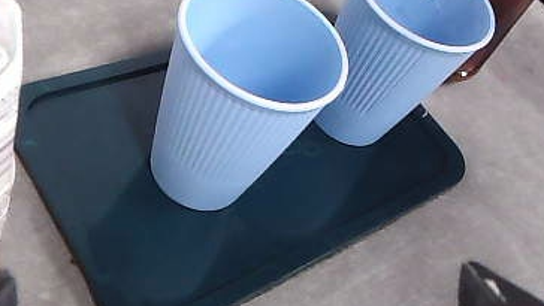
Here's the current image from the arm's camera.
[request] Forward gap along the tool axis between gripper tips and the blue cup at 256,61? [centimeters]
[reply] Approximately 24.7 centimeters
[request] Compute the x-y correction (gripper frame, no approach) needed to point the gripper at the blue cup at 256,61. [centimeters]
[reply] 0.8 centimeters to the right, 2.5 centimeters down
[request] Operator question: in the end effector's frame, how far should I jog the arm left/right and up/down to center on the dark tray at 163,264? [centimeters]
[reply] 4.0 centimeters to the left, 11.8 centimeters down
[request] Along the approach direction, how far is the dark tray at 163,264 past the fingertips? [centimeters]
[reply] Approximately 19.5 centimeters
